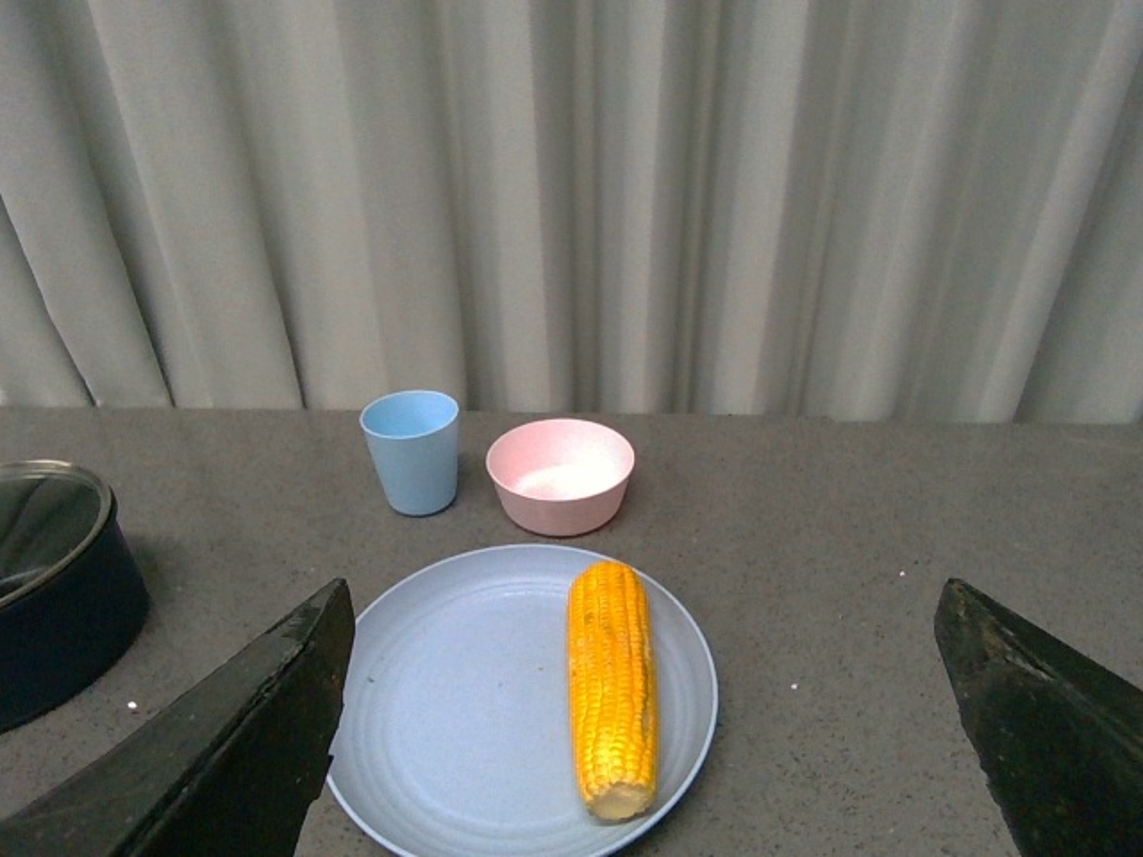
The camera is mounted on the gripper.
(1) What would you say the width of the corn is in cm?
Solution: 4.8
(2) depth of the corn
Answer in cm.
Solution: 37.3
